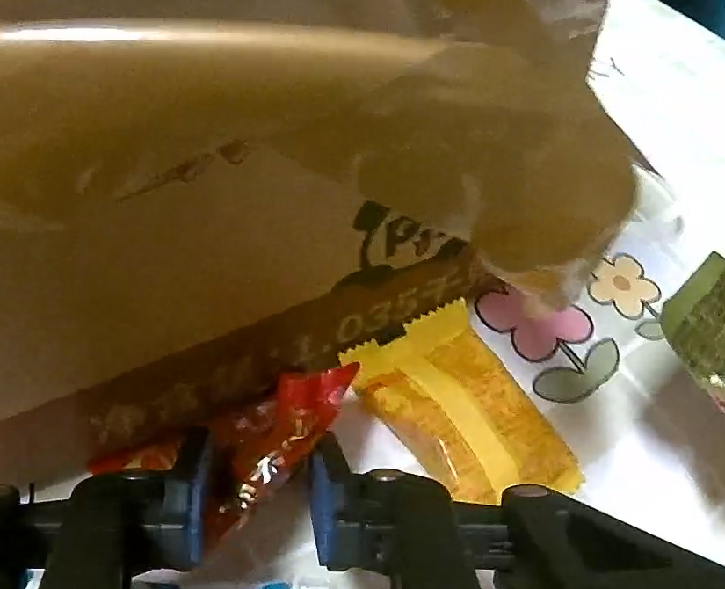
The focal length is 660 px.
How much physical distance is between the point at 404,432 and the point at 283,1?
11.6 cm

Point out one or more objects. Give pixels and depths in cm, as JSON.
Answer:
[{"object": "red snack packet", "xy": [264, 452], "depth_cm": 15.3}, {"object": "yellow snack packet", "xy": [466, 408], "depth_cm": 17.1}, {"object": "taped cardboard box", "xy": [9, 311], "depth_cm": 10.4}]

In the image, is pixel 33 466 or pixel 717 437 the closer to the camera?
pixel 33 466

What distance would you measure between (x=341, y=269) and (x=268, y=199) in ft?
0.114

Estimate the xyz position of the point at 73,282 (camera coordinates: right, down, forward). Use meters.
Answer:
(-0.051, -0.002, 0.108)

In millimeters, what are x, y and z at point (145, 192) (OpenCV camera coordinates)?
(-36, -17, 104)

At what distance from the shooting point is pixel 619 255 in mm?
233

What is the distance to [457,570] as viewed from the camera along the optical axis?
0.077 meters

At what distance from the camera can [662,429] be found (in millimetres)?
187

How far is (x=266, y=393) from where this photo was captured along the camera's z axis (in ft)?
0.563

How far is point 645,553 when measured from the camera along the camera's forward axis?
0.260ft

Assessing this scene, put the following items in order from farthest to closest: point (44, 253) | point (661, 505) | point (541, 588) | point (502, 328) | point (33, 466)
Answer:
point (502, 328) → point (661, 505) → point (33, 466) → point (44, 253) → point (541, 588)

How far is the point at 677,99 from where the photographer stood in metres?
0.318

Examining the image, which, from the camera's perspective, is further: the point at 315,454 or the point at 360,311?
the point at 360,311

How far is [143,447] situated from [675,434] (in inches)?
6.21

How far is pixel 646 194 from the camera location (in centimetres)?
26.0

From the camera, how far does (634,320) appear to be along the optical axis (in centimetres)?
21.3

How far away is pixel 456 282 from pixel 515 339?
0.030 meters
